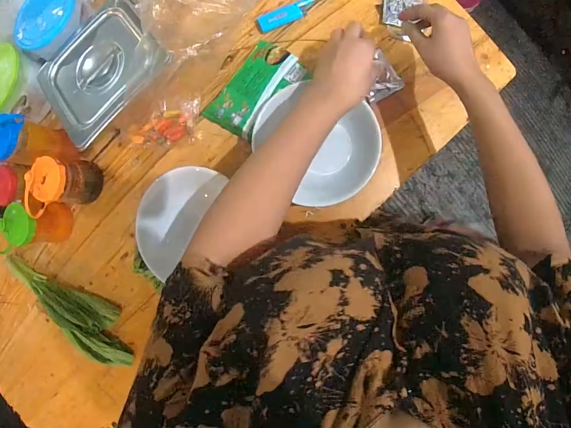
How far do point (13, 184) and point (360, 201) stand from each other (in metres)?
0.51

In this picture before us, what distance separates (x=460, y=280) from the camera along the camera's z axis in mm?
227

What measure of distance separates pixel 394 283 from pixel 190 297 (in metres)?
0.17

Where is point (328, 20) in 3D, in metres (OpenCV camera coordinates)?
(0.060, -0.288, 0.490)

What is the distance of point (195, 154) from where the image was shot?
19.96 inches

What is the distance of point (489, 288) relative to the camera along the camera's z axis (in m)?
0.21

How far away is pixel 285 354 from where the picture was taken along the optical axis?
21.3cm

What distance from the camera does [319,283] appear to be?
24.4cm

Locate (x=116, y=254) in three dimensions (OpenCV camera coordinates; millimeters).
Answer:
(-261, 63, 522)

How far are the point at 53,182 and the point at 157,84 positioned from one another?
0.19 metres

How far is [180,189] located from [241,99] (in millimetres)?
147

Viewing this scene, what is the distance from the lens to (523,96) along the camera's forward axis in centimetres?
126.4

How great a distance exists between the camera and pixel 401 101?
0.49 m

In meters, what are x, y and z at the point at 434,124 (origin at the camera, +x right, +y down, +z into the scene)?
(0.217, -0.130, 0.494)

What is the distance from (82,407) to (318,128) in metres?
0.62

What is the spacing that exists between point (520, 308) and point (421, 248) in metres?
0.09

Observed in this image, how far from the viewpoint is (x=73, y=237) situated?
20.62 inches

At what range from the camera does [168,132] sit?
1.643 feet
